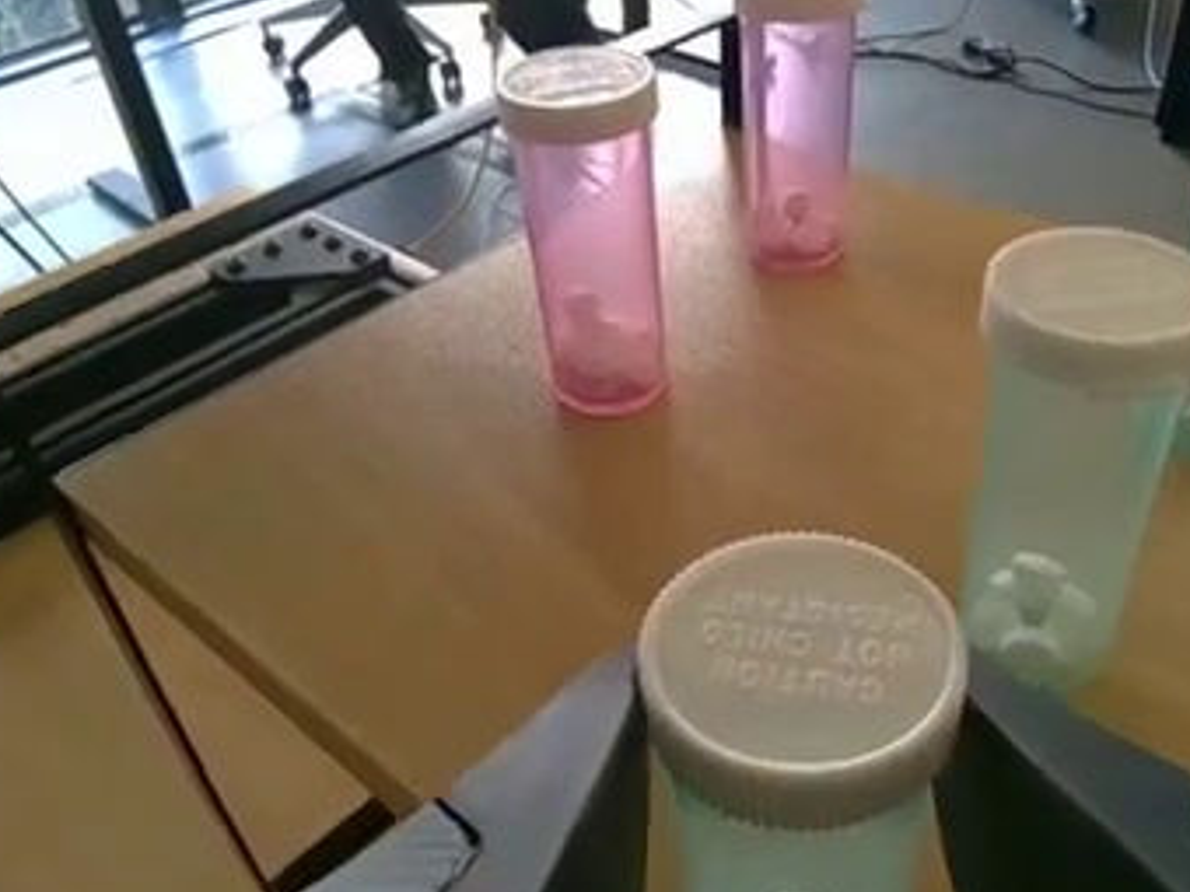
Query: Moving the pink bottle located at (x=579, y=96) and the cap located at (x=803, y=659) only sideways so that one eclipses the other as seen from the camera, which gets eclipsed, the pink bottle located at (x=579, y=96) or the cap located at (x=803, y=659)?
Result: the pink bottle
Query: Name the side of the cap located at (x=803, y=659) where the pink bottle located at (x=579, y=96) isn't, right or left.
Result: right
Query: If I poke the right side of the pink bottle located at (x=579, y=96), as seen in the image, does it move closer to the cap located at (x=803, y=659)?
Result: no
